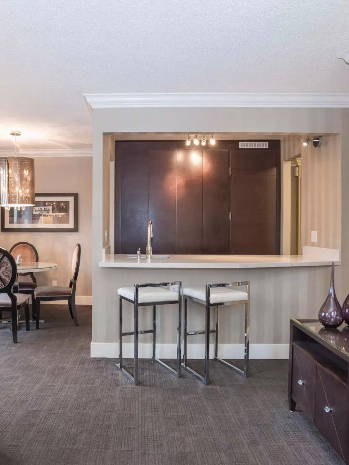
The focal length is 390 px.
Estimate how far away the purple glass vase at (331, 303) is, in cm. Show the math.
Endpoints: (332, 262), (340, 325)
Physical size: about 38.1 cm
Size in pixels = sqrt((340 - 332)^2 + (325 - 262)^2) = 64 px
Depth = focal length * physical size / size in pixels = 390 * 38.1 / 64 = 232.2 cm
